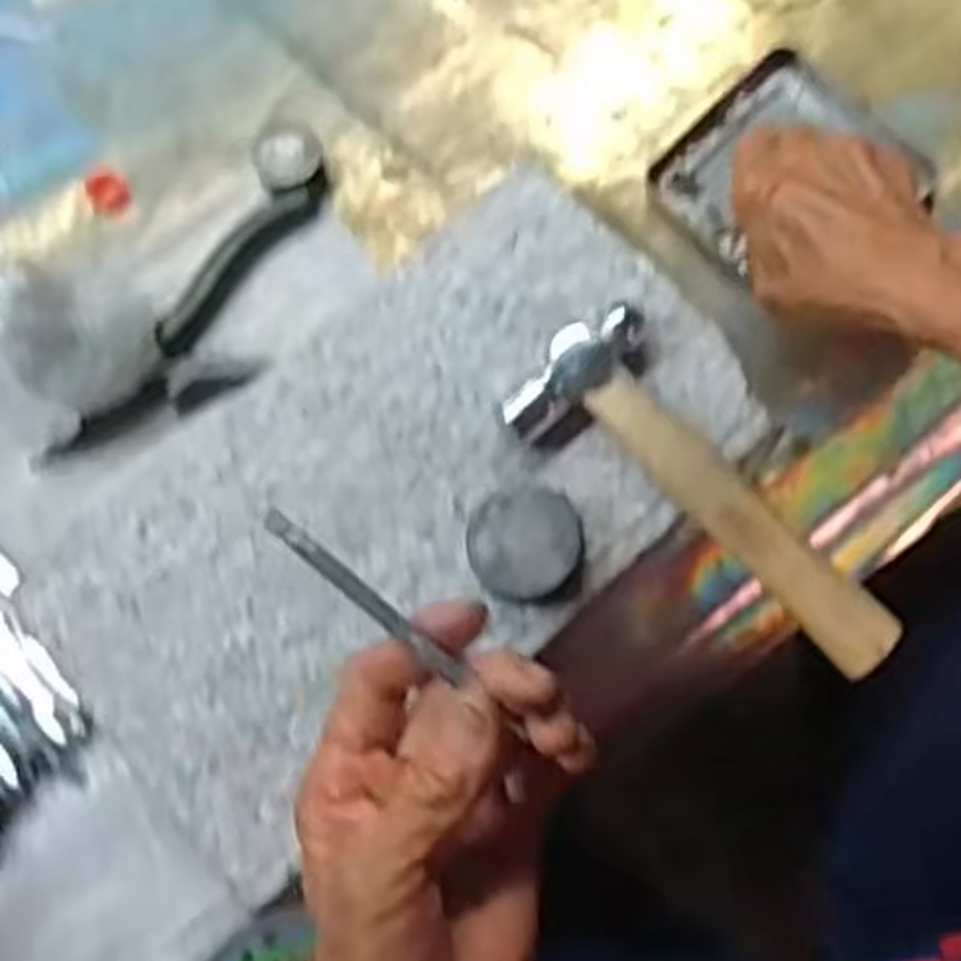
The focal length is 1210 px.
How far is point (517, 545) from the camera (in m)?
0.383
